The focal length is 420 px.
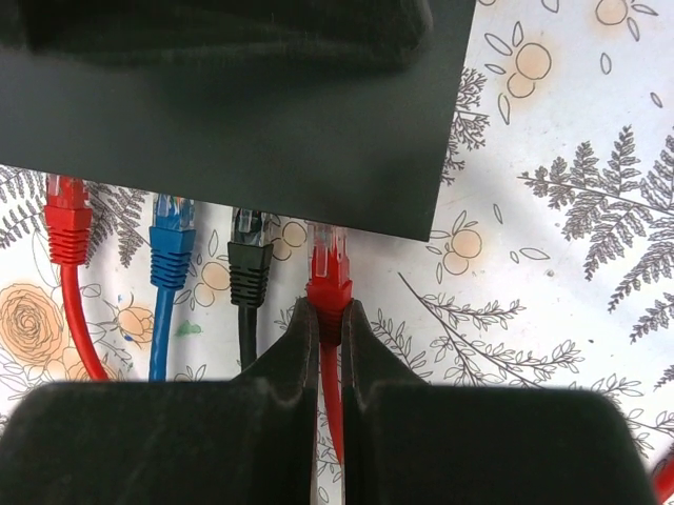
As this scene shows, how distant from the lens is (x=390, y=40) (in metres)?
0.10

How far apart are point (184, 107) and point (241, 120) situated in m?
0.02

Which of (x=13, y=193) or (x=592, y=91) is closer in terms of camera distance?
(x=592, y=91)

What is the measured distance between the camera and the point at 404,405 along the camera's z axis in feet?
0.11

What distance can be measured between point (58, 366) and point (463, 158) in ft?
0.64

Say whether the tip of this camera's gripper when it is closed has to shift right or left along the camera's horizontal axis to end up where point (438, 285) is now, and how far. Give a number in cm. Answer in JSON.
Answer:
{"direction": "right", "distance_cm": 3.7}

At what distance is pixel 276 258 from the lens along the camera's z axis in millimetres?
156

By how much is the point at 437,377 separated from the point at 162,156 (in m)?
0.12

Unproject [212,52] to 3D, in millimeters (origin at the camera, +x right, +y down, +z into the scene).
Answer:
(-34, -56, 111)

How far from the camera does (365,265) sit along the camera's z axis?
14.9cm

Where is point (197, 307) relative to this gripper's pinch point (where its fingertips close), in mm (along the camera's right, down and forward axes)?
(-55, 1, 18)

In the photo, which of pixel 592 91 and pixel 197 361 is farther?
pixel 197 361

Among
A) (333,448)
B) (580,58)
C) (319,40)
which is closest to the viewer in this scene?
(319,40)

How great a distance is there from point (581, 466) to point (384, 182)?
91 mm

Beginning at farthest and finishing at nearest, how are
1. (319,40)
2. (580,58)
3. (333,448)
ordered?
(333,448) → (580,58) → (319,40)

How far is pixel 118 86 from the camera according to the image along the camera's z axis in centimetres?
11.6

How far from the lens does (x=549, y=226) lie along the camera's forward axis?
0.440 ft

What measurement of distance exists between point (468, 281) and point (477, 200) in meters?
0.03

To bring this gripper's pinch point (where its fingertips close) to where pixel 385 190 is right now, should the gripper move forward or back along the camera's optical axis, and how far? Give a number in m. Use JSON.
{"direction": "back", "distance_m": 0.035}

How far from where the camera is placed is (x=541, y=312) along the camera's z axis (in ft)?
0.46

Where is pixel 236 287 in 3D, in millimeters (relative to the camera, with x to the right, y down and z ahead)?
(-35, 11, 142)

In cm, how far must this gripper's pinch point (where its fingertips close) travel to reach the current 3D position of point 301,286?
1.6

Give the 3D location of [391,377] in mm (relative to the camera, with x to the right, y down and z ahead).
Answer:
(11, 23, 81)

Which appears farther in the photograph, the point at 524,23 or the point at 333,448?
the point at 333,448

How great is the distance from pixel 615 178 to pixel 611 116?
0.062ft

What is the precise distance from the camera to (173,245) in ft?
0.47

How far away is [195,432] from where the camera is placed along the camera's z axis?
3.2cm
